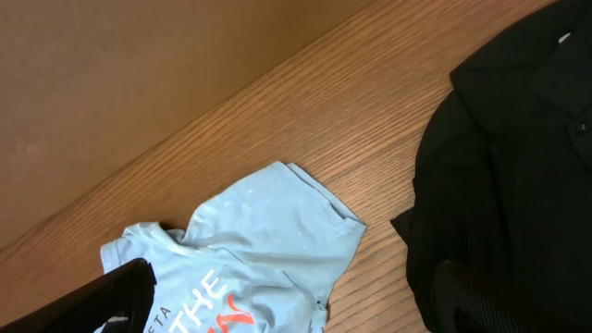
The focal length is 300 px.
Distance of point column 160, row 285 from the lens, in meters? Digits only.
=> 0.388
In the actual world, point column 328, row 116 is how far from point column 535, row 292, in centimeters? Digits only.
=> 26.0
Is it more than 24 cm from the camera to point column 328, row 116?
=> Yes.
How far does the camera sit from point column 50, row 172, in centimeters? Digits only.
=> 37.7
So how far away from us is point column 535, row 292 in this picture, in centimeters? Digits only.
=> 25.7
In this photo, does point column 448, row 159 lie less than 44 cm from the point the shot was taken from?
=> Yes.
